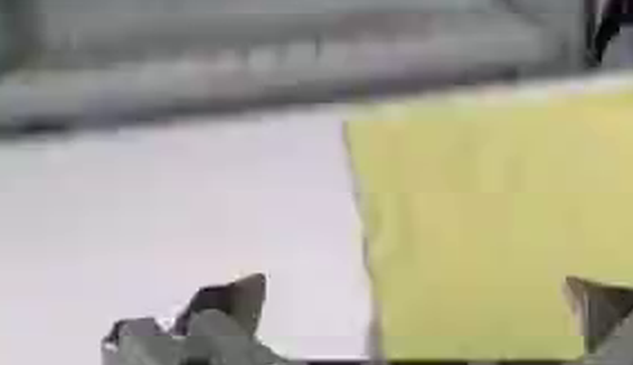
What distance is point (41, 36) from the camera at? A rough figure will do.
Somewhere near 56 inches.
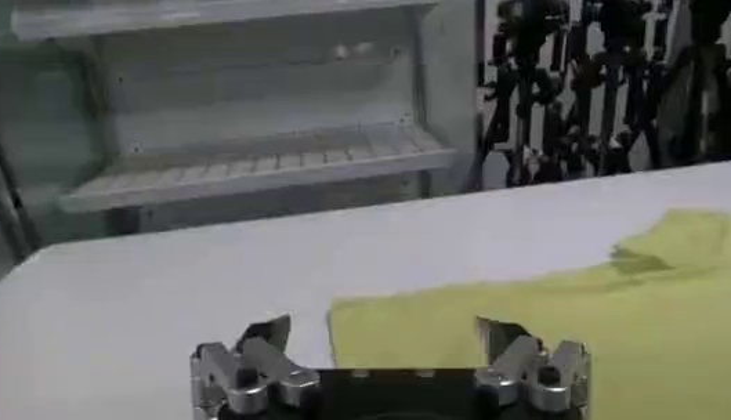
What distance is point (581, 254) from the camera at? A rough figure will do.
Somewhere near 18 inches.
